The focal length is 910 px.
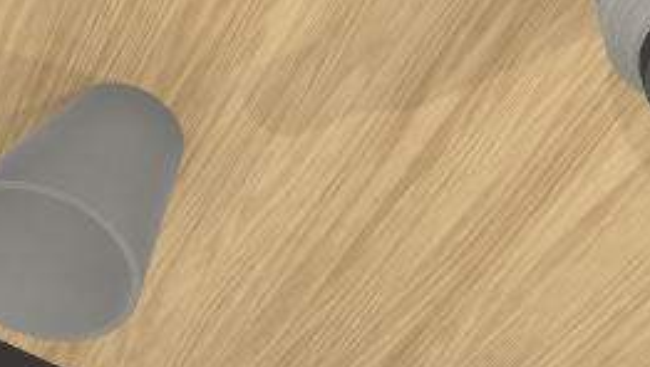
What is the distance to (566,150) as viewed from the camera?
1.175 ft

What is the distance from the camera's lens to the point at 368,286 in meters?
0.412

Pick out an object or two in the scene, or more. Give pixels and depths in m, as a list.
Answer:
- cup (53,244): 0.362 m

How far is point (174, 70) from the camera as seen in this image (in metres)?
0.368

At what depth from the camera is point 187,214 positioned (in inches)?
15.98

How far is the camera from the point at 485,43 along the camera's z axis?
34.0cm

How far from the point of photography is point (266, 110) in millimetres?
371

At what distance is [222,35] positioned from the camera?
1.171 feet

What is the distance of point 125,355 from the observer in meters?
0.459
